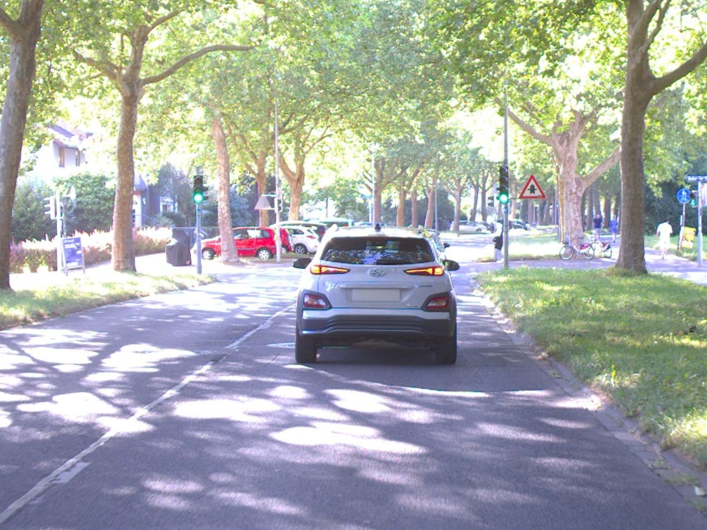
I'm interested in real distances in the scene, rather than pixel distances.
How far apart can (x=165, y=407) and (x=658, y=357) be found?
19.0 ft

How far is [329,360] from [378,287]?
3.53 feet

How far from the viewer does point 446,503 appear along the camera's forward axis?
10254 mm

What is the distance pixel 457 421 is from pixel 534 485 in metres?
3.65

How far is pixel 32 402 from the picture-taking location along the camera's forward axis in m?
16.0

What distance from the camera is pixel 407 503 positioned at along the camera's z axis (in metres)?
10.3

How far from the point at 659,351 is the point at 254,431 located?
711 centimetres

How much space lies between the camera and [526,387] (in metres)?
17.8

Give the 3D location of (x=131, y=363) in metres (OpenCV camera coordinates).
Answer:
(-2.44, 1.08, 20.44)

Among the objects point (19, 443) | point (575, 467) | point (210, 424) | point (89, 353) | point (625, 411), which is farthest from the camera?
point (89, 353)

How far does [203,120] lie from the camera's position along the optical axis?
7449 cm

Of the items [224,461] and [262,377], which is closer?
[224,461]

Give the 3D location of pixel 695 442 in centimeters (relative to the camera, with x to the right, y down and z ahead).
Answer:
(227, 117, 1226)

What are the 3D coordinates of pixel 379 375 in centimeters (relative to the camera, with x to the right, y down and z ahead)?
(27, 114, 1922)

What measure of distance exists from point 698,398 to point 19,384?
6.69 metres

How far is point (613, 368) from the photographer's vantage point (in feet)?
59.2

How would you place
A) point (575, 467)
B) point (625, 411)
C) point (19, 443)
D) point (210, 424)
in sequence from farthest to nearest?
1. point (625, 411)
2. point (210, 424)
3. point (19, 443)
4. point (575, 467)

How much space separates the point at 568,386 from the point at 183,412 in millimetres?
4329

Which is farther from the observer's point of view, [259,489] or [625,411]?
[625,411]

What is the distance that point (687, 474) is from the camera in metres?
11.6

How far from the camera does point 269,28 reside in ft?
200

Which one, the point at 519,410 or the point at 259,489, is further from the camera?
the point at 519,410

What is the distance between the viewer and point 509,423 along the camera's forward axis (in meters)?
14.5
